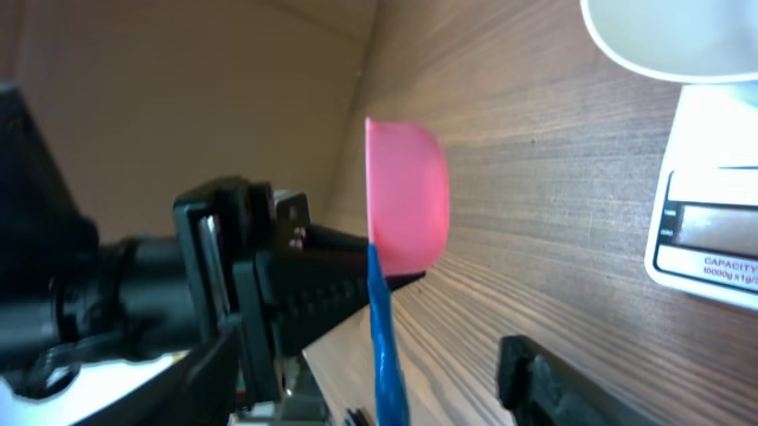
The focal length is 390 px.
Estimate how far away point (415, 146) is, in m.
0.16
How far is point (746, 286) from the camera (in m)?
0.17
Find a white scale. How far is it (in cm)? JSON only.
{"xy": [701, 255], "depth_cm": 18.3}
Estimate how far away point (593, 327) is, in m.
0.24
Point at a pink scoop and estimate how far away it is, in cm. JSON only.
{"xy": [406, 166], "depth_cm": 15.3}
